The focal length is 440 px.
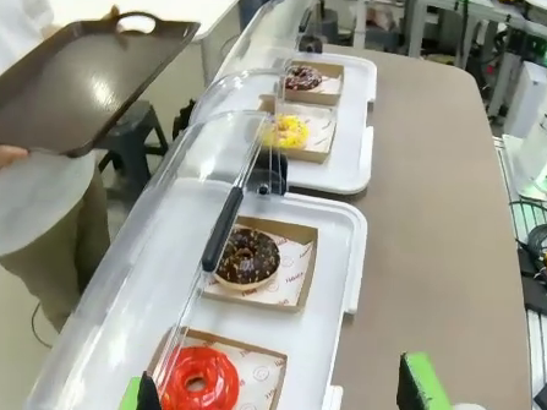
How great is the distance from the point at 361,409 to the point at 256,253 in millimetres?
237

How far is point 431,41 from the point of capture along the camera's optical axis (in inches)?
104.43

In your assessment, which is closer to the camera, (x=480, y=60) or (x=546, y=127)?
(x=546, y=127)

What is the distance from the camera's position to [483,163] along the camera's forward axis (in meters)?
0.792

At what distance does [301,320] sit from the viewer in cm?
53.6

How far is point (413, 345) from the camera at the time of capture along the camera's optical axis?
0.540 meters

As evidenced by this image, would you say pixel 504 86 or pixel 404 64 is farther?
pixel 504 86

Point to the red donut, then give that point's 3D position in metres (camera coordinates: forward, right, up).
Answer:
(200,387), at (0.446, -0.077, -0.196)

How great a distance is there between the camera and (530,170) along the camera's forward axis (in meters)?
0.935

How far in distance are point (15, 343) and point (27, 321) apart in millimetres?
106

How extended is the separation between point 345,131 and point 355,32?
174.7 centimetres

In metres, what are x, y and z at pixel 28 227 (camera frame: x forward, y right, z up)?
(0.708, -0.433, -0.032)

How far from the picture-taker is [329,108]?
856 millimetres

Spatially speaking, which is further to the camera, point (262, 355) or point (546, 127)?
point (546, 127)

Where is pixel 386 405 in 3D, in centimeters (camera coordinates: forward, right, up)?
(47.9, 13.8, -23.3)

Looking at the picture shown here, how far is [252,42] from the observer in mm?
720

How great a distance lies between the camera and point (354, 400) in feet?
1.570

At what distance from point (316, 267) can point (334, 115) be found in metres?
0.348
